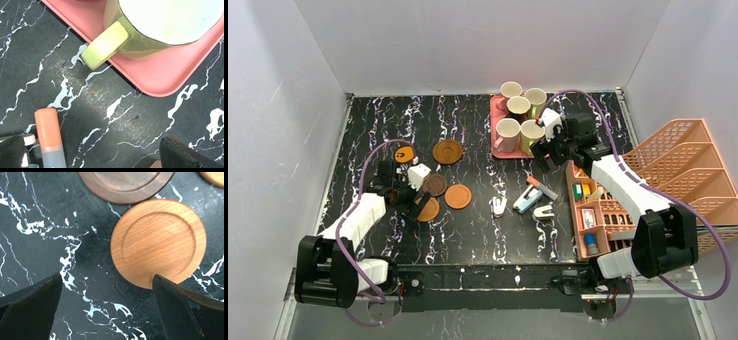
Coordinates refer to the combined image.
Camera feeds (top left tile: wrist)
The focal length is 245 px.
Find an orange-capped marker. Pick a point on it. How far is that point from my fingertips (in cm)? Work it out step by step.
Where the fingertips would meet: at (90, 141), depth ≈ 14.9 cm
Orange-capped marker: at (53, 166), depth ≈ 26.2 cm
Forward = object depth - fingertip depth = 26.2 - 14.9 = 11.3 cm
Right of the fingertips ≈ -4.6 cm
Down from the fingertips ≈ 4.0 cm
Total distance = √(forward² + right² + down²) = √(11.3² + (-4.6)² + 4.0²) = 12.8 cm
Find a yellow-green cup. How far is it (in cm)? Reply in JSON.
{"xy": [168, 9], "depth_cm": 16.7}
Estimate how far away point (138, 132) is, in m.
0.287
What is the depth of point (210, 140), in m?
0.298
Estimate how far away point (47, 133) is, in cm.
25.7
